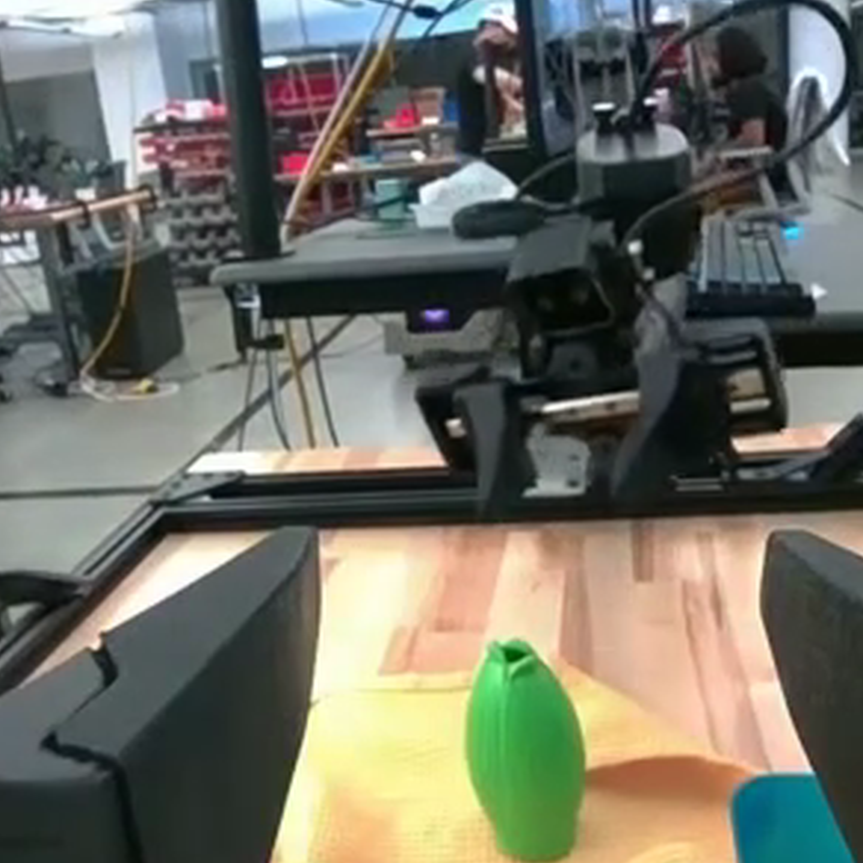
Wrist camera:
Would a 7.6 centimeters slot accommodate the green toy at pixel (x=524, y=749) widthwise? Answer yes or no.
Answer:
Yes
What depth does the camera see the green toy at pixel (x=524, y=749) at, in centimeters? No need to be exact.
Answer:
Approx. 38 centimeters
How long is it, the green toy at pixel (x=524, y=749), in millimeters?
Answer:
Approx. 91 millimeters
